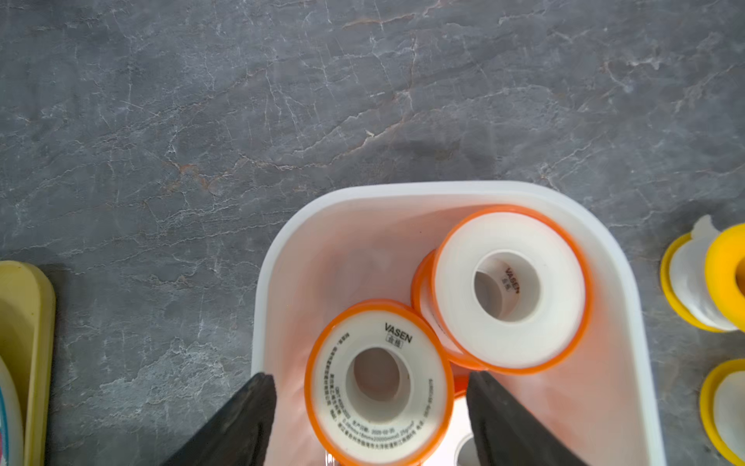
My camera shows the orange-rimmed roll located at x=376, y=389; should I move up or down in this frame to point straight at it?
Answer: Move down in the image.
Measure how far the white storage box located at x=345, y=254 is from the gripper's fingertips.
Answer: About 92mm from the white storage box.
Please report the left/right offset of the orange-rimmed roll located at x=376, y=389 from the gripper.
Answer: Around 3mm to the right.
